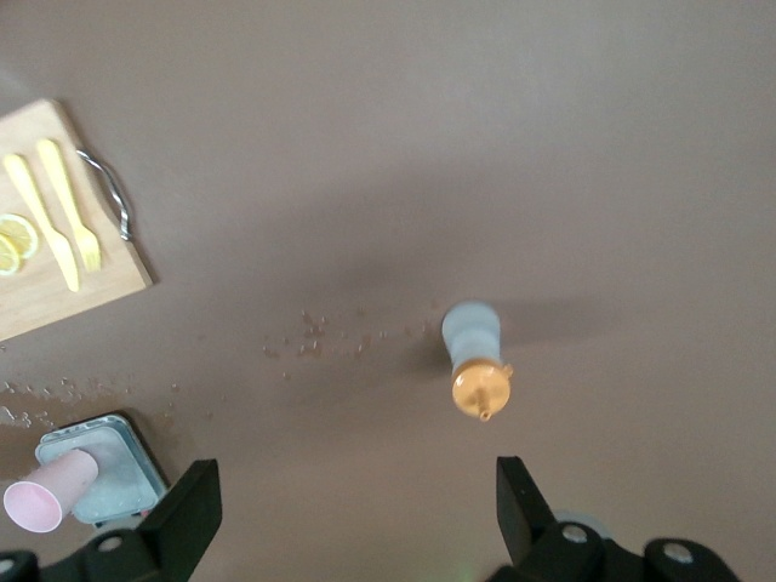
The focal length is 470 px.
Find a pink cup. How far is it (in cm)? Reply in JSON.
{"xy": [36, 502], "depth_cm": 57.4}
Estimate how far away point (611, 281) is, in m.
0.55
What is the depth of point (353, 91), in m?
0.51
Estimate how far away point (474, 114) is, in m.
0.51
